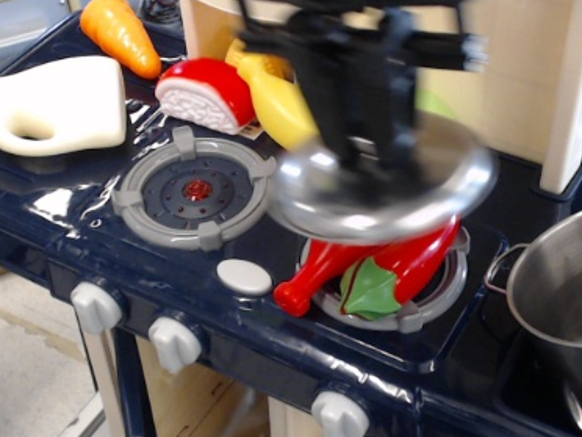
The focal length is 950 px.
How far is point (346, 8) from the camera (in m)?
0.342
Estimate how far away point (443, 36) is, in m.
0.346
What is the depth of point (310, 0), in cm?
34.7
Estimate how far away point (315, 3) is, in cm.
34.6
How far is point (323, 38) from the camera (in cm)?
36.4
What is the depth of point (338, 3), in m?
0.342
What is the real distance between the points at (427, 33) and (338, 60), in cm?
3.8
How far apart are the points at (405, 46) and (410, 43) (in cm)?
0.3
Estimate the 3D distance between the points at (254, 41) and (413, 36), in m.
0.070
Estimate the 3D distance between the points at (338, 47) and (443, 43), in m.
0.044
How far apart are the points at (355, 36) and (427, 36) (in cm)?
2.8
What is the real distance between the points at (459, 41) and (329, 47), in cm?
5.4
